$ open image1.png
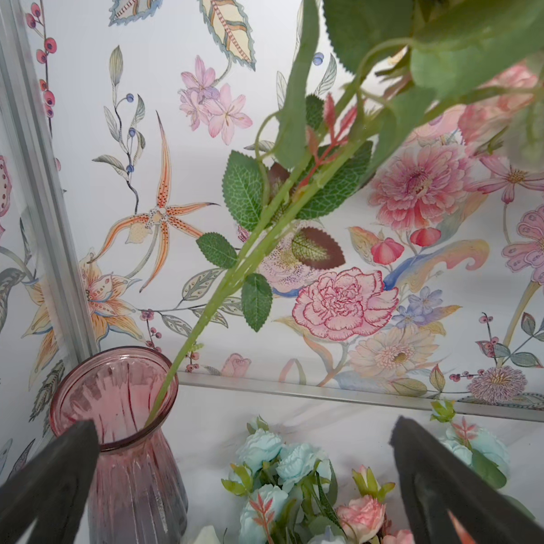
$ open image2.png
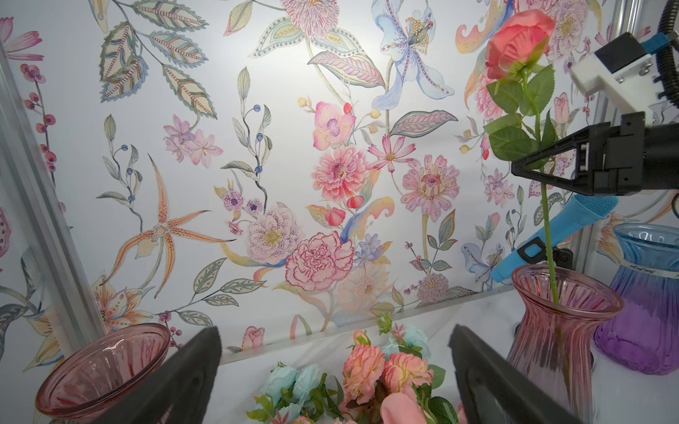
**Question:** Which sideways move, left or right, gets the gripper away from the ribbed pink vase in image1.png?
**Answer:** right

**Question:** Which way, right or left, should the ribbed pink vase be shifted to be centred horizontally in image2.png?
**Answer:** left

